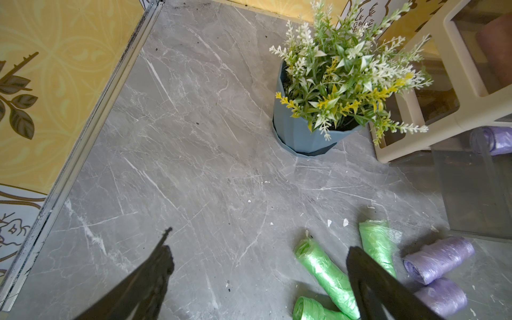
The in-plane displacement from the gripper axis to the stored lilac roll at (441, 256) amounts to 28.2 cm to the right and 16.5 cm down.
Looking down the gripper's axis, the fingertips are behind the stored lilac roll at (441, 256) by 11.6 cm.
